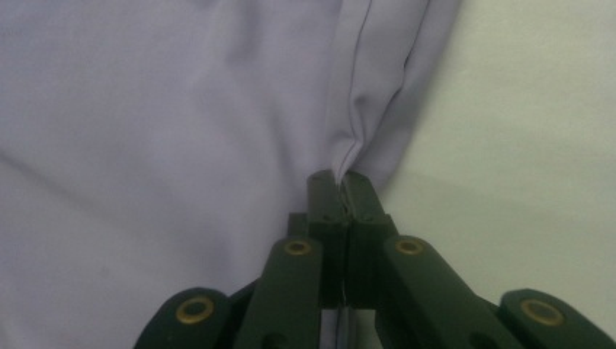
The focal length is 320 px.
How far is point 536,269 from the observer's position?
110 millimetres

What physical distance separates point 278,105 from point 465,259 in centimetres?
8.2

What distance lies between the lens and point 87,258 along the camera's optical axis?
11.9 centimetres

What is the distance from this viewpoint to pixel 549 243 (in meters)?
0.115

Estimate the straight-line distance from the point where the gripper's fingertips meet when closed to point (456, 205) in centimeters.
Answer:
4.9

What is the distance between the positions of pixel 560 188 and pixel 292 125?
0.337 feet

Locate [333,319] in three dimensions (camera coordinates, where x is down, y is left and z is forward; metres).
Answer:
(0.037, -0.007, 0.081)

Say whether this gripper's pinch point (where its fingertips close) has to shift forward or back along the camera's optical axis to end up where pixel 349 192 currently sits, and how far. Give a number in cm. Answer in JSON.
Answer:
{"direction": "back", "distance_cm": 2.5}

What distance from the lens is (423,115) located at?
106mm

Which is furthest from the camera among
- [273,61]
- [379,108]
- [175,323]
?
[273,61]

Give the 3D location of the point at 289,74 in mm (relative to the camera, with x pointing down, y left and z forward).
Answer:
(-37, 7, 118)

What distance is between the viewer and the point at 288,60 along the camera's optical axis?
12.1cm

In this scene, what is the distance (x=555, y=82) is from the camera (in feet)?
0.411

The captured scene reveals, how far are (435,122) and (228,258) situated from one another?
8.5 cm

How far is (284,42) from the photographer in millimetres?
126

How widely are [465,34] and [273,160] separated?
0.091 metres

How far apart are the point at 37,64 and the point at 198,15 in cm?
8.8

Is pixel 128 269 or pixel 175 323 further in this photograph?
pixel 128 269

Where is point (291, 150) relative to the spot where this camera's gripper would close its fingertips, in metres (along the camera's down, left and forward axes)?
(-0.014, 0.014, -0.008)

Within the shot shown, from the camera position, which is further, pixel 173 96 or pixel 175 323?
pixel 173 96

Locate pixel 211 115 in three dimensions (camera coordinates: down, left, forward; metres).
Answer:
(-0.022, 0.036, 0.119)

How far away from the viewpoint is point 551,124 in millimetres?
122

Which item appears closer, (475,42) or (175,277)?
(175,277)

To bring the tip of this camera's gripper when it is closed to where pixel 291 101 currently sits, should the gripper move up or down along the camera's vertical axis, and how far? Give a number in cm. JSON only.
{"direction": "up", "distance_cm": 3.3}

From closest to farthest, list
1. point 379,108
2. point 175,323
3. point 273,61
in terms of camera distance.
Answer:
point 175,323 < point 379,108 < point 273,61

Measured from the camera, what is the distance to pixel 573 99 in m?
0.123

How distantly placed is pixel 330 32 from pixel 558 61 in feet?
0.306
